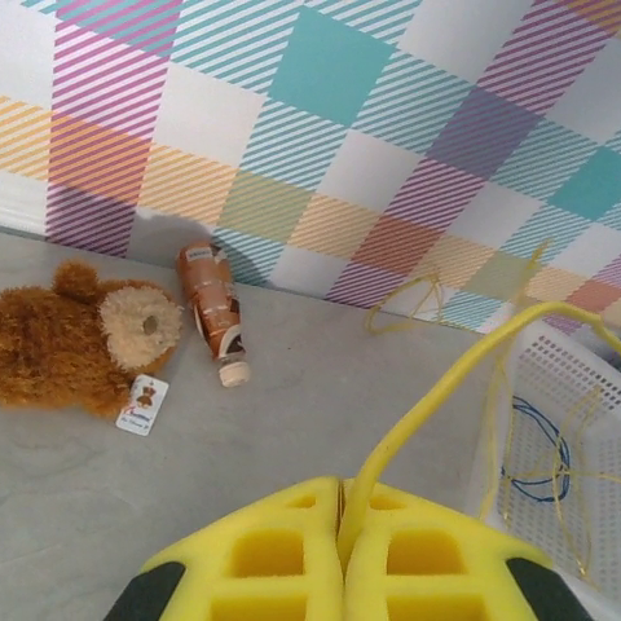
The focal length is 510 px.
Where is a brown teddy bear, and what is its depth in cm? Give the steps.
Pixel: (70, 343)
Endpoints: (64, 405), (82, 262)
Apparent size = √((82 - 64)² + (405 - 262)²) = 144 px
Physical size ≈ 13.0 cm
Distance from the camera = focal length · physical size / apparent size = 510 · 13.0 / 144 = 46.0 cm
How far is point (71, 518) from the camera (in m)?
0.430
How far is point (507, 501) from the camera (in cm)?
64.0
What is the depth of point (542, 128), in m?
0.520
